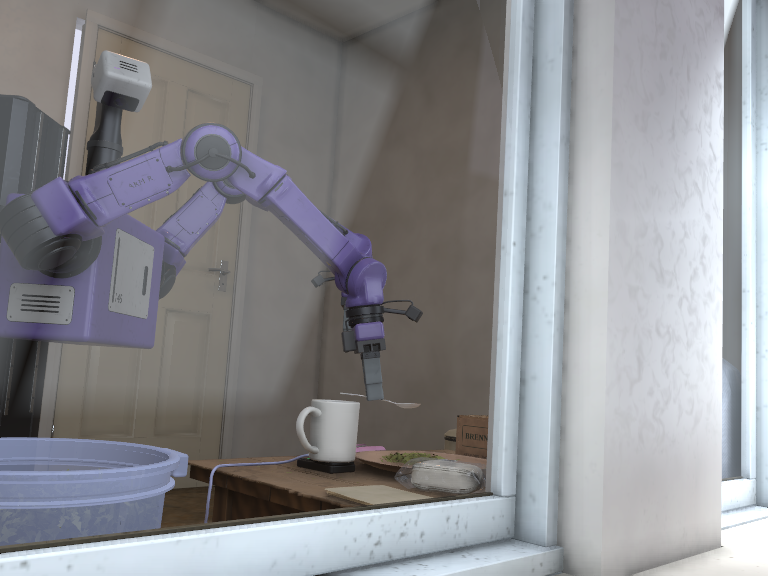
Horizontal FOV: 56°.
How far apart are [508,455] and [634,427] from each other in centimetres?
16.8

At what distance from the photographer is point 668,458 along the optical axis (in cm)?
98.3

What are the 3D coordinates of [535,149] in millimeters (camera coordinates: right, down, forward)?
(203, -186, 963)

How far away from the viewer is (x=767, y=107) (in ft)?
5.141

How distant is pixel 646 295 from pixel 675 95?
314mm

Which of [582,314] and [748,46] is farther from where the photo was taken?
[748,46]

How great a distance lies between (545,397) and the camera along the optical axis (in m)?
0.903

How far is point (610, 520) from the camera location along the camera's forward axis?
2.849ft

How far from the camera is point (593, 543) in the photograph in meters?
0.859

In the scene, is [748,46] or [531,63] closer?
[531,63]

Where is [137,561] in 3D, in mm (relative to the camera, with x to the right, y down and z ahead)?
(-194, 215, 565)

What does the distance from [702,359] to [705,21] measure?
1.751 feet

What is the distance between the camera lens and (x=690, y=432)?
1035mm

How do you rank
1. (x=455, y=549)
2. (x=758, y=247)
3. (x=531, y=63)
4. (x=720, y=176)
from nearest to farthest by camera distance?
(x=455, y=549) < (x=531, y=63) < (x=720, y=176) < (x=758, y=247)

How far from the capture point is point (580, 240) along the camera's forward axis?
0.924 metres

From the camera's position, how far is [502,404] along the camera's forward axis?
909 mm

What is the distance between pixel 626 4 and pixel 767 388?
0.929 meters

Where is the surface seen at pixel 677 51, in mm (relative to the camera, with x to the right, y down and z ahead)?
(433, -349, 1060)

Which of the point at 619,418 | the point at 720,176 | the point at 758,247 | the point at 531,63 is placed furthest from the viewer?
the point at 758,247

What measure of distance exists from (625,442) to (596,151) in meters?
0.371

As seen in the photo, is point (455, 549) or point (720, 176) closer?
point (455, 549)

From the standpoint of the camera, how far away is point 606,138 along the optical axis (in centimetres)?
91.6

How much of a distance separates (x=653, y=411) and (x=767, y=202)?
0.823 m
